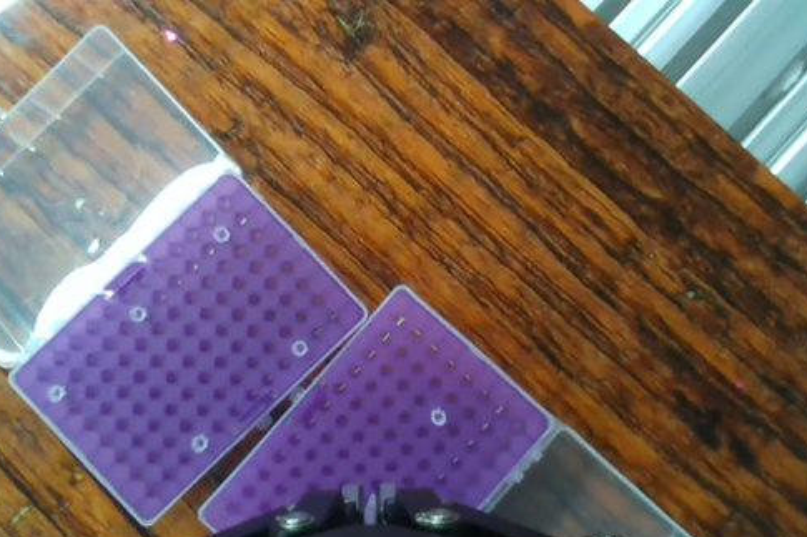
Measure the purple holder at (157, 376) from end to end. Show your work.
Actual size ≈ 12.2 cm
Endpoints: (75, 454), (302, 241)
Size in pixels = √((302 − 75)² + (454 − 241)²) = 311 px
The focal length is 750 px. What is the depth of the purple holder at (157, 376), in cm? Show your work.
Distance from the camera = focal length × actual size ÷ size in pixels = 750 × 12.2 ÷ 311 = 29.4 cm
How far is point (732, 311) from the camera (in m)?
0.339
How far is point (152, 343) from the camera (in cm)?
29.8
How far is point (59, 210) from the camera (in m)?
0.345
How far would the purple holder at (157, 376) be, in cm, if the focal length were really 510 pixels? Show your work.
Distance from the camera = focal length × actual size ÷ size in pixels = 510 × 12.2 ÷ 311 = 20.0 cm
